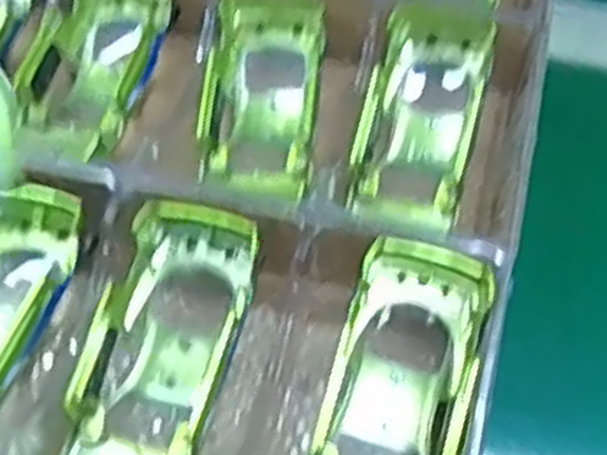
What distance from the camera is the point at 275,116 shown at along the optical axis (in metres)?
0.485

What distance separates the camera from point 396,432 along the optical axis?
0.371 meters

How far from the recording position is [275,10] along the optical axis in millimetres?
498

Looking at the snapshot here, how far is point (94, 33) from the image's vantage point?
510 millimetres

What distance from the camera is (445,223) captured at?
1.455 feet

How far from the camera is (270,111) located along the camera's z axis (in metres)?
0.486

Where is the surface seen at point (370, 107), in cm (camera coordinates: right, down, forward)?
(3.2, -5.5, 45.1)

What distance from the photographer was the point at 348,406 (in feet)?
1.229

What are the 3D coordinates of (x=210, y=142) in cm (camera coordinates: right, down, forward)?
(-4.3, -3.9, 45.7)

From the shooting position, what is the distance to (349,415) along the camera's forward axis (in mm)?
374

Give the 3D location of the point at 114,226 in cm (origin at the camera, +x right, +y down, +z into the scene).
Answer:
(-7.7, 0.0, 39.7)

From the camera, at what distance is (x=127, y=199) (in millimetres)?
403
